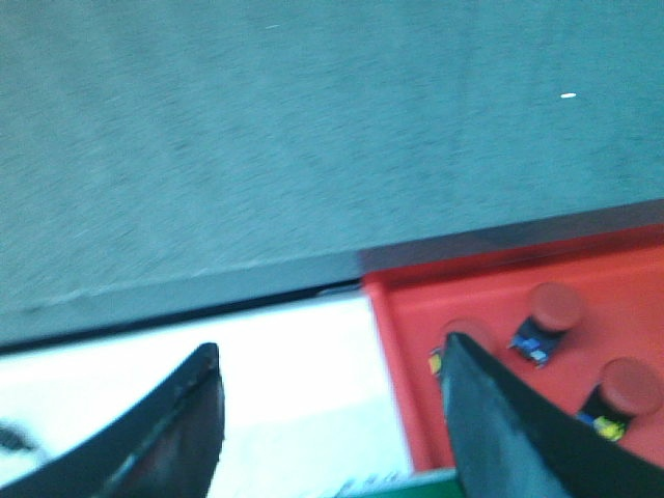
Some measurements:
1. Splitting the image down the middle, would the right piece hold less or more of the red button near [630, 386] than the left piece?
More
2. Right or left: which direction should I push the red button near [630, 386] to widen its gap from the photo's centre line?
Right
3. From the viewpoint of someone looking back toward the camera, is the red tray near [614, 269] on their right or left?
Left
